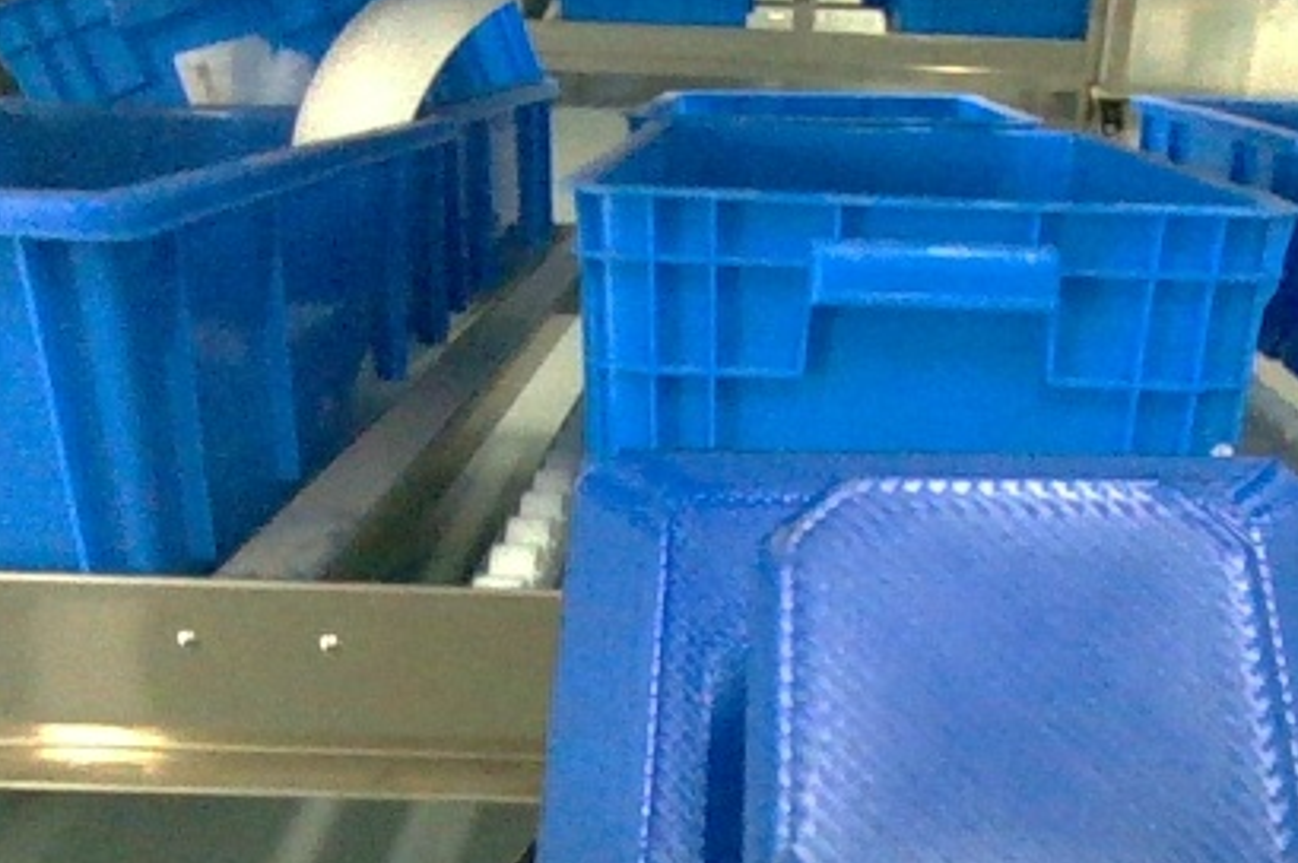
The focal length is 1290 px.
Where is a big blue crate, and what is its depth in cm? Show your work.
Location: (807, 283)
Opposite edges: (585, 287), (1274, 283)
Size in the image = sqrt((1274 - 585)**2 + (287 - 283)**2) = 689 px
Physical size ~ 29.9 cm
Distance from the camera = focal length * physical size / size in the image = 1290 * 29.9 / 689 = 56.0 cm
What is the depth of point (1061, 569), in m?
0.065
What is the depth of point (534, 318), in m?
0.957
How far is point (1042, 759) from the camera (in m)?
0.061
